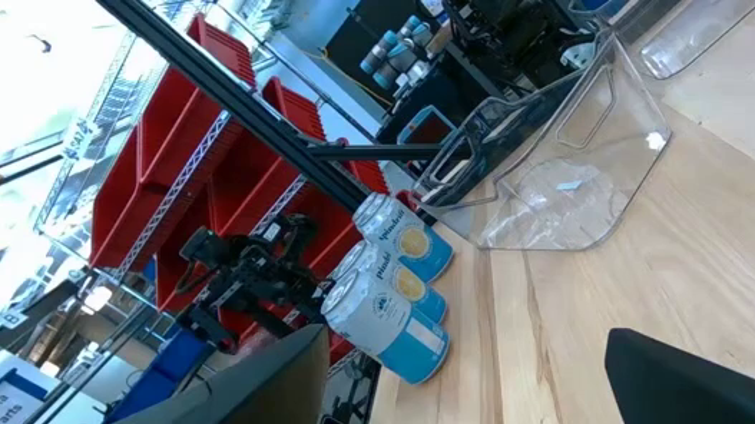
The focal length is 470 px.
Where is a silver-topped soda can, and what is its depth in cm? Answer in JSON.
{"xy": [371, 315], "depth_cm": 42.7}
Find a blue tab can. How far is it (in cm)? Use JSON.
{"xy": [368, 258], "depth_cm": 48.6}
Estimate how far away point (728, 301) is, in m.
0.256
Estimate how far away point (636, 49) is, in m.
0.590
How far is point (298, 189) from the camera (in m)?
1.627
